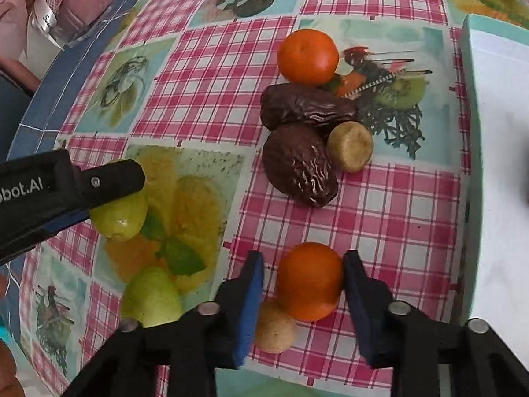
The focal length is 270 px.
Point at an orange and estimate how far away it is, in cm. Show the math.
Location: (309, 276)
Endpoints: (277, 276), (341, 287)
Apparent span = √((341 − 277)² + (287 − 276)²) = 65 px
Real span ≈ 2.8 cm
Distance = focal length × real span / apparent span = 270 × 2.8 / 65 = 11.6 cm
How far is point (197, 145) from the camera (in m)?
0.179
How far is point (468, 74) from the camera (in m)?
0.129
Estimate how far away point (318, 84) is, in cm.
16.1
